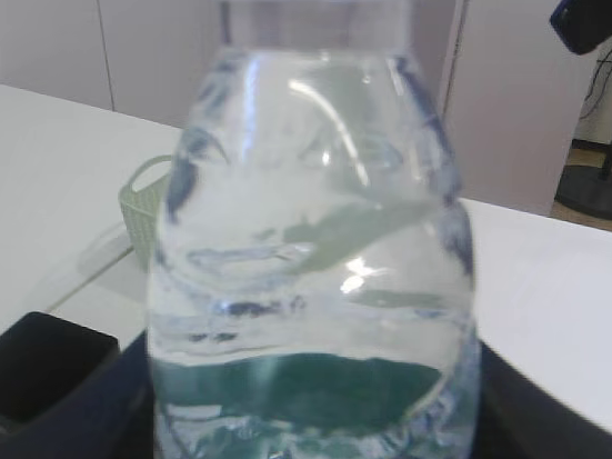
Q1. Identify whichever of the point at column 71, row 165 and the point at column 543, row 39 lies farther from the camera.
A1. point at column 543, row 39

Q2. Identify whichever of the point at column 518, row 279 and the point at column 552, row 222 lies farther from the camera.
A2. point at column 552, row 222

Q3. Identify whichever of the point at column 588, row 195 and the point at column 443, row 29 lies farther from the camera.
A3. point at column 588, row 195

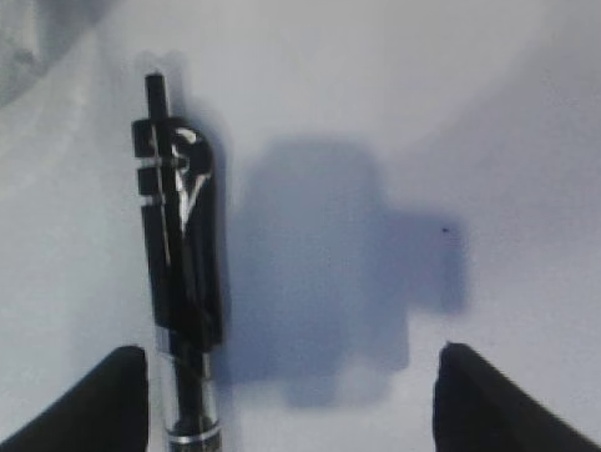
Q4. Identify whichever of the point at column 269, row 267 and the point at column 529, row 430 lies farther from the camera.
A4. point at column 269, row 267

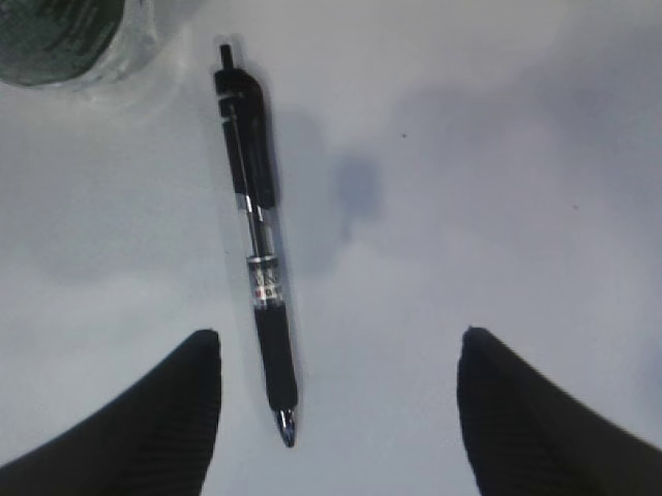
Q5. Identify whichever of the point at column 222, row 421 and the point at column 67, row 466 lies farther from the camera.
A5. point at column 222, row 421

